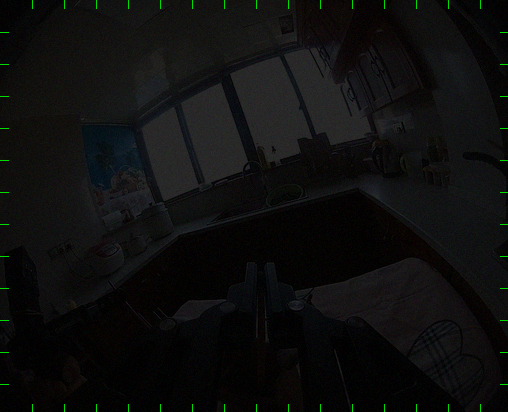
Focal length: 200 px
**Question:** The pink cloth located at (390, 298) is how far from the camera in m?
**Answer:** 0.3 meters.

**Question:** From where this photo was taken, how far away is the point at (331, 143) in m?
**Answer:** 1.8 meters.

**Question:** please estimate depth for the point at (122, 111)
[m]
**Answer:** 1.5 meters.

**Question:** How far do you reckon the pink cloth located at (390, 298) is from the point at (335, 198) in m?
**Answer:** 1.0 meters.

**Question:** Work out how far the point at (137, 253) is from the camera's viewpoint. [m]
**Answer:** 1.3 meters.

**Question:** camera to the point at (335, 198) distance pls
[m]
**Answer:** 1.2 meters.

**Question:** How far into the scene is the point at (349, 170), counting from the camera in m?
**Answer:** 1.5 meters.

